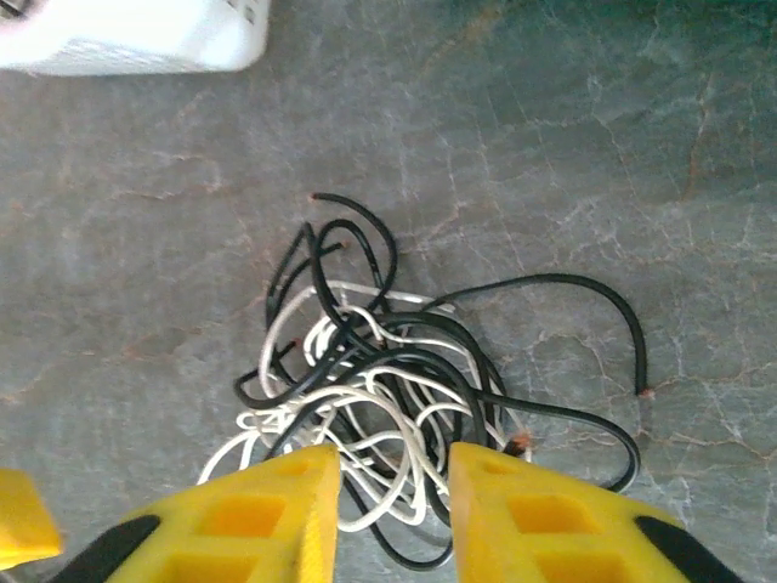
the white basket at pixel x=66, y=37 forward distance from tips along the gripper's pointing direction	9.2 cm.
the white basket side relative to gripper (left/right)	Left.
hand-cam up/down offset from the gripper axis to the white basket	Up by 7.8 cm.
